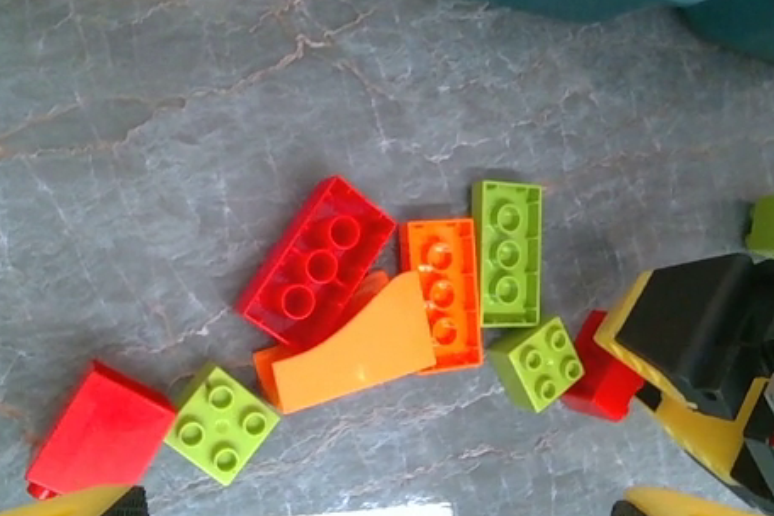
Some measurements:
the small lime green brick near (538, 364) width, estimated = 4 cm
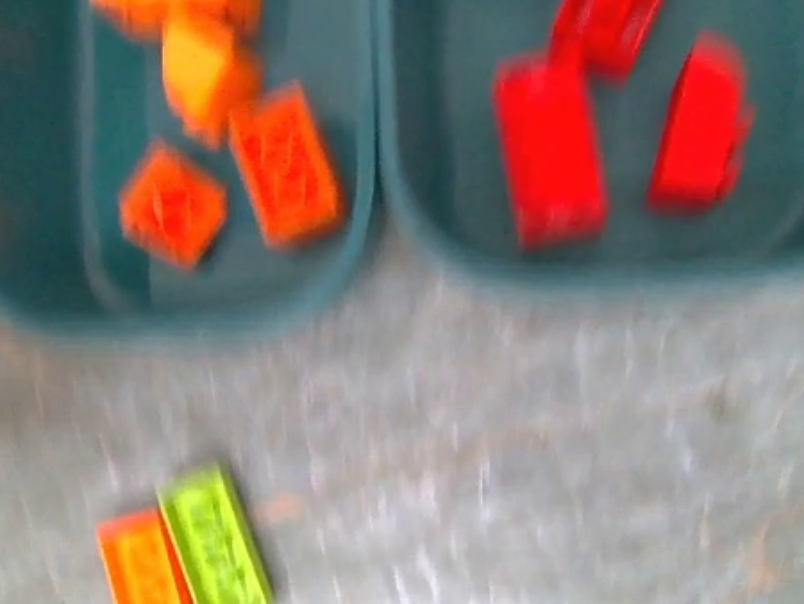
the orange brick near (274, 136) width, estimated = 3 cm
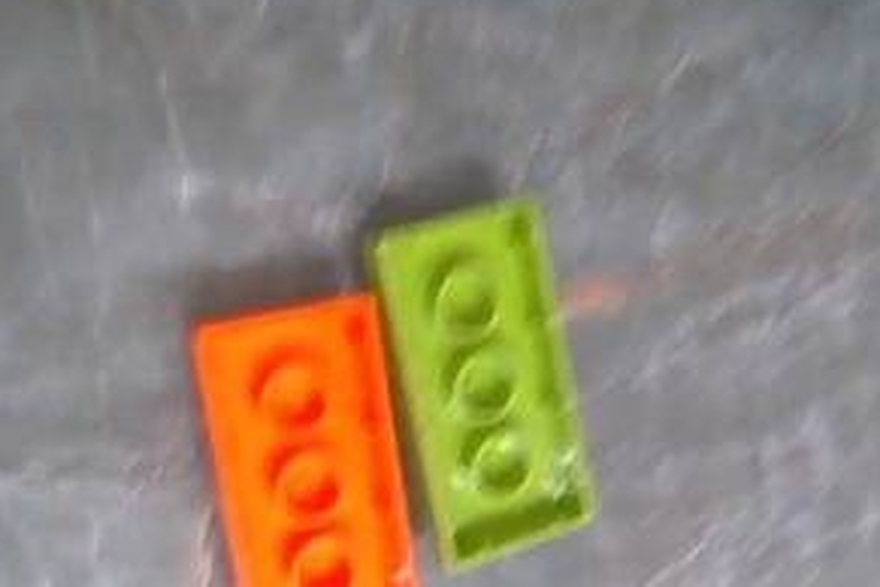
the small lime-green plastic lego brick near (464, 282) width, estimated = 3 cm
